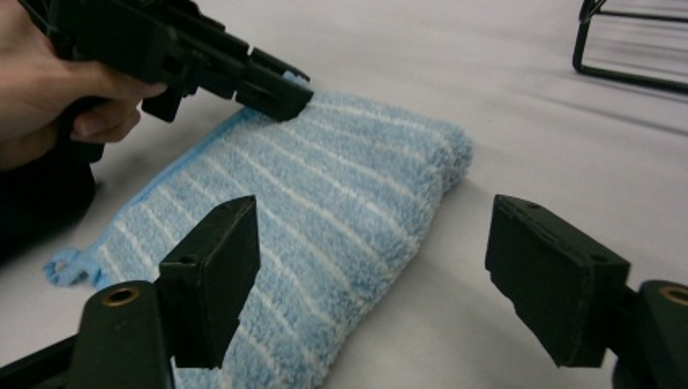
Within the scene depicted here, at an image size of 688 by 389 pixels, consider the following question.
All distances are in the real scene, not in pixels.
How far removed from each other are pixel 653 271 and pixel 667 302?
0.266ft

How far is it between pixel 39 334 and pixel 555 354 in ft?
0.76

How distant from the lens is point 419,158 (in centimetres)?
14.7

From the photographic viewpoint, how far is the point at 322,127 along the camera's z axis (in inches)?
7.32

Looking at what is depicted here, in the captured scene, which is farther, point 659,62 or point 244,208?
point 659,62

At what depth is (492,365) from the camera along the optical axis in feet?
0.38

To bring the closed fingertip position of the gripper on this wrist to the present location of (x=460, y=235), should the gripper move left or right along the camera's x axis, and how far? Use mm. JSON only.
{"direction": "right", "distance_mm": 40}

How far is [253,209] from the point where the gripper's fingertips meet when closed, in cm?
3.8

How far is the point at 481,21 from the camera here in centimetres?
24.2

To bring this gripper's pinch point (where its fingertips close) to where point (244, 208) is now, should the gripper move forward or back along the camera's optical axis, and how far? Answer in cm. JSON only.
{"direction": "back", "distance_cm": 2.4}

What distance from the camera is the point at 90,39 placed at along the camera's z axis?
151 millimetres

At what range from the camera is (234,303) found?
78 mm

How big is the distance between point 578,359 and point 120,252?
0.617ft

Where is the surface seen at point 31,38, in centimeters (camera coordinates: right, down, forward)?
(-14.2, -7.1, 16.0)

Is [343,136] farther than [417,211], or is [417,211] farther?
[343,136]

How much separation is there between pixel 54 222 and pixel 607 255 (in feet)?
0.95

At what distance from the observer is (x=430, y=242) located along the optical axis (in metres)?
0.15

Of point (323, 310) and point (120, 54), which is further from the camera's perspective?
point (120, 54)

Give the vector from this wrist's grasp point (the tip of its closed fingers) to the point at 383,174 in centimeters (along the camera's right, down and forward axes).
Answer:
(0.9, -1.5, 4.0)

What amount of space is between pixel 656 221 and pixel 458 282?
76mm

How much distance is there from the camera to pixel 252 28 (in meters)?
0.35

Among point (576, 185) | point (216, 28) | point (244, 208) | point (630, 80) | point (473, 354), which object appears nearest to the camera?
point (244, 208)

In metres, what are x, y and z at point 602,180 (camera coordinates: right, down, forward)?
(0.108, -0.006, 0.146)

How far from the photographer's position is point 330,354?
12.5cm

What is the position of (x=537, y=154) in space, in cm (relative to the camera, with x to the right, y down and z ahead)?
(9.0, -1.8, 16.3)

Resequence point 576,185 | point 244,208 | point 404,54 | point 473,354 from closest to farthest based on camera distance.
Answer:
point 244,208 → point 473,354 → point 576,185 → point 404,54

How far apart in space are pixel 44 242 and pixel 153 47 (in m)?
0.17
